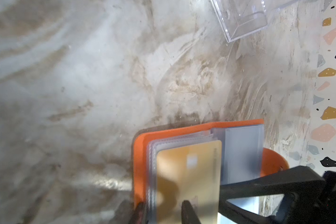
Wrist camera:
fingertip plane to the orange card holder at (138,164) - 1.1 cm
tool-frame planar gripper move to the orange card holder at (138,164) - left: 1.4 cm, then up: 2.5 cm
